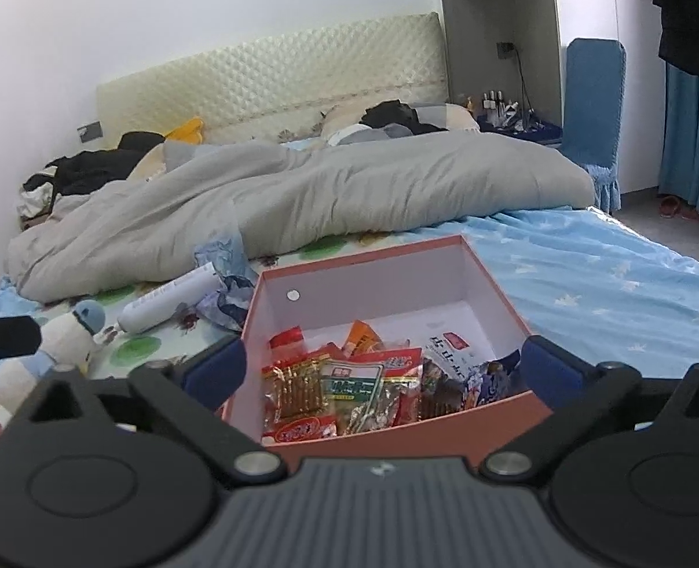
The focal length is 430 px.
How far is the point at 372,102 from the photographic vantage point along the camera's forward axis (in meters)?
1.93

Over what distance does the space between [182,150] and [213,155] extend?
0.867 feet

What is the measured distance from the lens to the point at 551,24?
59.12 inches

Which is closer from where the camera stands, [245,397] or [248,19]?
[245,397]

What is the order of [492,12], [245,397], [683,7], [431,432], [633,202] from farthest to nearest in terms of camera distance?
[633,202] → [492,12] → [683,7] → [245,397] → [431,432]

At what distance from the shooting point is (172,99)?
1.87 meters

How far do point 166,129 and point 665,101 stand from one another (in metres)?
2.64

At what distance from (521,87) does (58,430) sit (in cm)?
235.5

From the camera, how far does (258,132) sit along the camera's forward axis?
1.99 metres

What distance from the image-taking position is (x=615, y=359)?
47.7cm

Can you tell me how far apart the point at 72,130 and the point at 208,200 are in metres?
1.73

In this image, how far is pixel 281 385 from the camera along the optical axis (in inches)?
20.02

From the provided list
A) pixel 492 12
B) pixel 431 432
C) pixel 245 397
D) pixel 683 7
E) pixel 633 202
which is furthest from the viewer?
pixel 633 202

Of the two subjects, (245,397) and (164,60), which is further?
(164,60)

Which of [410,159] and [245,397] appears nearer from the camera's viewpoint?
[245,397]

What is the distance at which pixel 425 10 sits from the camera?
6.037 feet

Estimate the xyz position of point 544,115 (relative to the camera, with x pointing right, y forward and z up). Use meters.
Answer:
(0.946, 1.822, 0.808)

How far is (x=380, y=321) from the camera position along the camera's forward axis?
2.191ft

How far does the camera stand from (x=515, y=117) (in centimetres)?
191.5

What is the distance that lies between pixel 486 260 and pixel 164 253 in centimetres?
66.9

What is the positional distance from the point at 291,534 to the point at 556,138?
207.3 cm

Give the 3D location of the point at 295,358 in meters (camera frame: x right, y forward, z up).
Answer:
(-0.068, 0.532, -0.094)

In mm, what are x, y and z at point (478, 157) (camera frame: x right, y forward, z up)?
(298, 937, 293)
